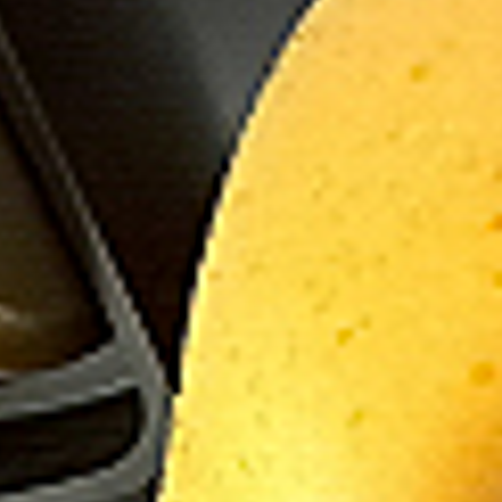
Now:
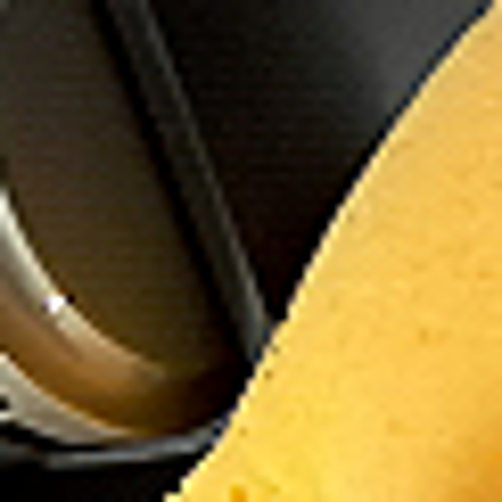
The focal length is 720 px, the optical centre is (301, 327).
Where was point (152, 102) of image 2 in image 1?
[0, 86]
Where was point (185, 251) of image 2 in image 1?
[40, 214]
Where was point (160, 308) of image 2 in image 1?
[15, 264]
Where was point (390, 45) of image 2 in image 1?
[209, 30]
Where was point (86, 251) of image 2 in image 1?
out of view
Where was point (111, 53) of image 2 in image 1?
out of view
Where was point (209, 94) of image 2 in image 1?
[51, 77]
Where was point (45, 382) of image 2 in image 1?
out of view
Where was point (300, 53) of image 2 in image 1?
[135, 38]
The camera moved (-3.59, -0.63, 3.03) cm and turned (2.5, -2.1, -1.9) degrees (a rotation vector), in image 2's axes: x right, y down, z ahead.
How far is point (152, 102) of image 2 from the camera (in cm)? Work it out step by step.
Match in image 1: (0, 86)
Lens distortion: small
Without the rotation = (0, 86) rotated by (-2.5, 2.1, 1.9) degrees = (42, 114)
Shift in x = 42 - 152 = -110 px
Pixels from centre = 42 - 301 = -259 px
Depth = (focal length * move right - pixels from centre * move ahead) / shift = (720 * (-3.59) - (-259) * 3.03) / (-110) = (-2584.8 - (-784.77)) / (-110) = -1800.03 / (-110) = 16.4 cm
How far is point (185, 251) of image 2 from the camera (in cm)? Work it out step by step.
Match in image 1: (40, 214)
Lens distortion: small
Without the rotation = (40, 214) rotated by (-2.5, 2.1, 1.9) degrees = (74, 239)
Shift in x = 74 - 185 = -111 px
Pixels from centre = 74 - 301 = -227 px
Depth = (focal length * move right - pixels from centre * move ahead) / shift = (720 * (-3.59) - (-227) * 3.03) / (-111) = (-2584.8 - (-687.81)) / (-111) = -1896.99 / (-111) = 17.1 cm
